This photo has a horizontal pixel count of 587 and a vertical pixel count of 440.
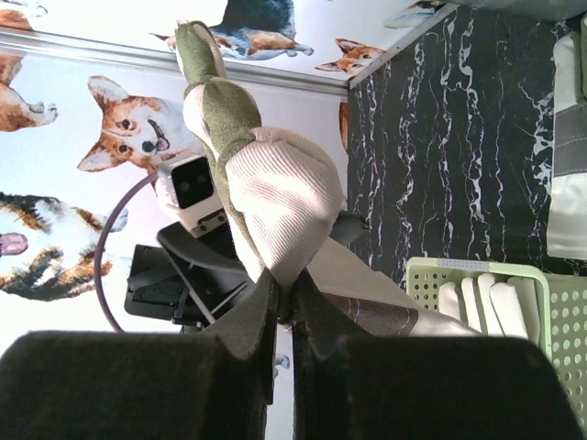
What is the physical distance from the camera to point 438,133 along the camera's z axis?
0.578 m

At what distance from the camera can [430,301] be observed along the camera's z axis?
51.8cm

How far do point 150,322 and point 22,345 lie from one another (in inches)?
32.54

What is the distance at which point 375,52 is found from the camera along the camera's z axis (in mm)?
770

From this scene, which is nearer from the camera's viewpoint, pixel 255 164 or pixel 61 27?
pixel 255 164

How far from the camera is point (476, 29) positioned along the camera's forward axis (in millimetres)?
507

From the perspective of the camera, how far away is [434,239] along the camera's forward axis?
58.3 centimetres

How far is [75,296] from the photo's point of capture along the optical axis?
2.404 ft

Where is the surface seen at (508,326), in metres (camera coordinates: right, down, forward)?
(0.247, 0.118, 0.410)

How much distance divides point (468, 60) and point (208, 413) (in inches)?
24.06

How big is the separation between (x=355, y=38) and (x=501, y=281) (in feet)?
1.782

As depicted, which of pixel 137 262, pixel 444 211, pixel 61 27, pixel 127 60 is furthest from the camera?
pixel 127 60

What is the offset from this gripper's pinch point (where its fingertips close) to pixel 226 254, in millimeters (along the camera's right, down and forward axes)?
(-57, 7, 165)

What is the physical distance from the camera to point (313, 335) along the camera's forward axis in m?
0.075

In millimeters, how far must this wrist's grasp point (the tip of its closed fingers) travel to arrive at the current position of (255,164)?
50

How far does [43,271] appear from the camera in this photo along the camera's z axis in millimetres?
714

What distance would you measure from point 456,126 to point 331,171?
499mm

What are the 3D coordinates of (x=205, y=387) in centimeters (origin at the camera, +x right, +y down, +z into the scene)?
(-0.8, 1.4, 3.1)

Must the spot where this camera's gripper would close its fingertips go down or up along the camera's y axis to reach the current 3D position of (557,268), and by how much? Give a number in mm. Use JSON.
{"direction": "down", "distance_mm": 29}

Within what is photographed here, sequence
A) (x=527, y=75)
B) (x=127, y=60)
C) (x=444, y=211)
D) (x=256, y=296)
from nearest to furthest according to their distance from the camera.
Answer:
(x=256, y=296) < (x=527, y=75) < (x=444, y=211) < (x=127, y=60)

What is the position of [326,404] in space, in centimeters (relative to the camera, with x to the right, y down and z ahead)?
(0.4, 2.0, 4.0)

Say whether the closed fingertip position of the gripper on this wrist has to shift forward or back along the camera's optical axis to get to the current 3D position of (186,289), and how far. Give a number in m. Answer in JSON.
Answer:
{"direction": "forward", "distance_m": 0.208}

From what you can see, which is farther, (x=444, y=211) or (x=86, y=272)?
(x=86, y=272)

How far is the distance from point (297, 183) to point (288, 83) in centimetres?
82.7

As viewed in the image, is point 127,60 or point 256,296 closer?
point 256,296

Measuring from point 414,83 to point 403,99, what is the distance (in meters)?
0.036

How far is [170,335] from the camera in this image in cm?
3.3
